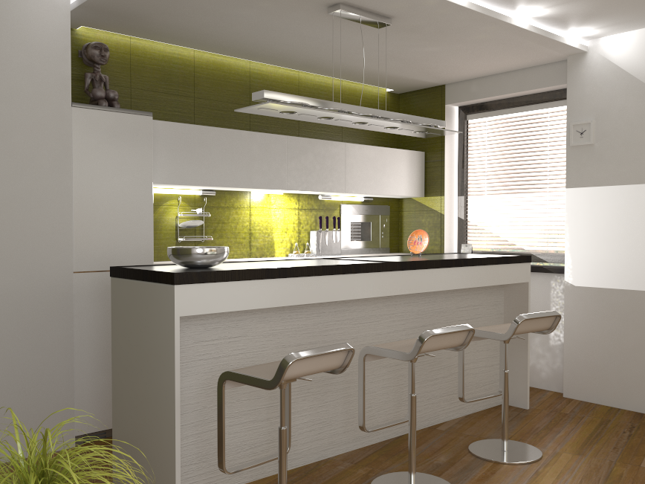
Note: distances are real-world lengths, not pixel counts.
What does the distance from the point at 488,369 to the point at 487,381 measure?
0.29 ft

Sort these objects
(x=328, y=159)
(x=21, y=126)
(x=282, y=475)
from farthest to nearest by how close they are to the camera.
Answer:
(x=328, y=159) > (x=21, y=126) > (x=282, y=475)

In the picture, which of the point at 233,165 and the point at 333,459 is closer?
the point at 333,459

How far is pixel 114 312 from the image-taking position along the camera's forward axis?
335cm

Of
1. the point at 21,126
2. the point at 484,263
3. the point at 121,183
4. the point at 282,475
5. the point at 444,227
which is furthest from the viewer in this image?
the point at 444,227

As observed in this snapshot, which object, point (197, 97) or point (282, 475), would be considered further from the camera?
point (197, 97)

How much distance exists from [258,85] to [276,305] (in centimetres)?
270

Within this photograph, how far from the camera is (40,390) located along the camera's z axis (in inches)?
150

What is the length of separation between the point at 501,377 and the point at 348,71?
2.87 meters

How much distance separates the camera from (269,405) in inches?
138

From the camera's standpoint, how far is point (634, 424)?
4505 mm

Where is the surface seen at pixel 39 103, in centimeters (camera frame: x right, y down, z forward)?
(-164, -80, 379)

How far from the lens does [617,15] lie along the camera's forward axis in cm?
447

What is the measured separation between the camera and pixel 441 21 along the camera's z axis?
4304mm

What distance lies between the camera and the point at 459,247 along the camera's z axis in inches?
247

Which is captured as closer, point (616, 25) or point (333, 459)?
point (333, 459)

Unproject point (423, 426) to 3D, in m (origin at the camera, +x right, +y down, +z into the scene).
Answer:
(0.67, 1.23, 4.39)

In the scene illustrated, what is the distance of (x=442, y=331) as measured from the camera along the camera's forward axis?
3116 mm

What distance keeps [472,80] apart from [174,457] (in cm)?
438

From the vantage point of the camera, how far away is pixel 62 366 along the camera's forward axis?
3.90 meters

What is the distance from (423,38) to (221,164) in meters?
1.69

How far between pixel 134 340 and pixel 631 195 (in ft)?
12.0

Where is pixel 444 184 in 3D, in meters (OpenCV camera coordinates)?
(1.14, -0.54, 6.20)
